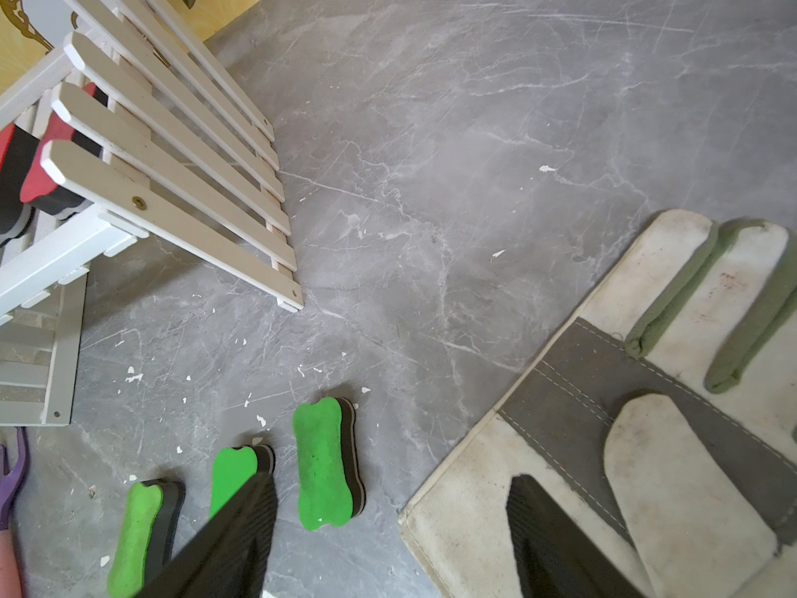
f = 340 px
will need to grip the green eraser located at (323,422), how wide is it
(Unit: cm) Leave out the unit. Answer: 3.9
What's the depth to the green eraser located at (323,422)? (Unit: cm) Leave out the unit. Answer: 22.4
